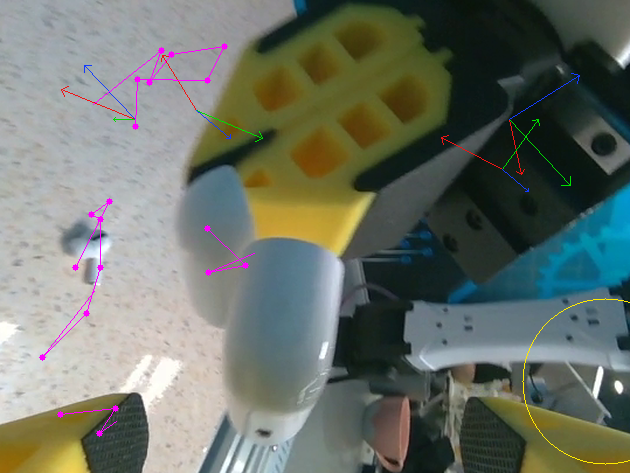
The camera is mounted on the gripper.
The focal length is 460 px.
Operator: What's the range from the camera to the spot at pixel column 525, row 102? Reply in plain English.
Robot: The range from the camera to the spot at pixel column 525, row 102 is 0.118 m.
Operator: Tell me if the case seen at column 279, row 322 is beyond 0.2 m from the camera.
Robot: No.
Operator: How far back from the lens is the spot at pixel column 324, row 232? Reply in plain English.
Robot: The spot at pixel column 324, row 232 lies at roughly 0.103 m from the camera.
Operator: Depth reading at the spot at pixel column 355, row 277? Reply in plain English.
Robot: The depth of the spot at pixel column 355, row 277 is 0.839 m.
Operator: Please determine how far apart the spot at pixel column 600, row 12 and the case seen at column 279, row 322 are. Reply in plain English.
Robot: The 3D distance between the spot at pixel column 600, row 12 and the case seen at column 279, row 322 comes to 0.106 m.
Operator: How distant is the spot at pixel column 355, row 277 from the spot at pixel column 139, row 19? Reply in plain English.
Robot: The spot at pixel column 139, row 19 and the spot at pixel column 355, row 277 are 0.609 m apart.
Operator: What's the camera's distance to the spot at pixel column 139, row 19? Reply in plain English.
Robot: In camera coordinates, the spot at pixel column 139, row 19 has a depth of 0.306 m.
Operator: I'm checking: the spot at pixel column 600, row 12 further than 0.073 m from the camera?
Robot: Yes.
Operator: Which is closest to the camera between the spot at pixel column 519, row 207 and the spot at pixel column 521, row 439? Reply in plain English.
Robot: Between the spot at pixel column 521, row 439 and the spot at pixel column 519, row 207, the nearer to the camera turns out to be the spot at pixel column 521, row 439.
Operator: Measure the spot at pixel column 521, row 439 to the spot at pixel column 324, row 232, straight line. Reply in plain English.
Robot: The spot at pixel column 521, row 439 and the spot at pixel column 324, row 232 sit about 0.055 m from each other.
